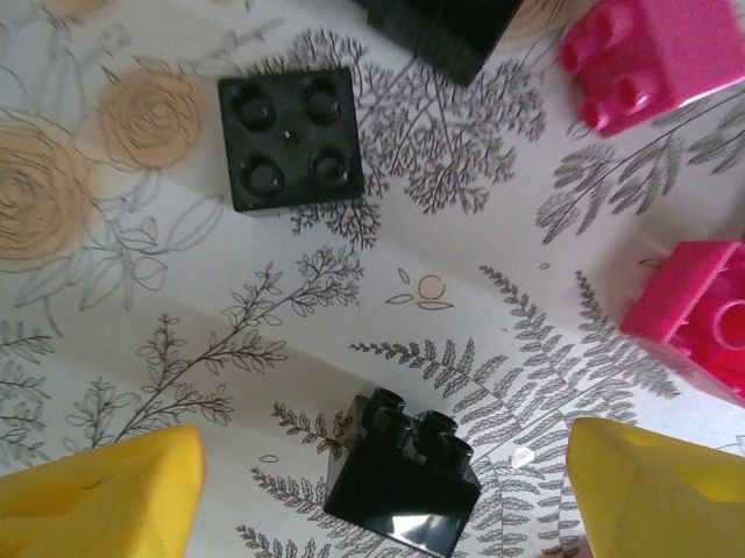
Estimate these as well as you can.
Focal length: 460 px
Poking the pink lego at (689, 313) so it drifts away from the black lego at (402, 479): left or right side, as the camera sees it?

left

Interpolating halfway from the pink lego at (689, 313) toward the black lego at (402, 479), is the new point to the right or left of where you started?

left

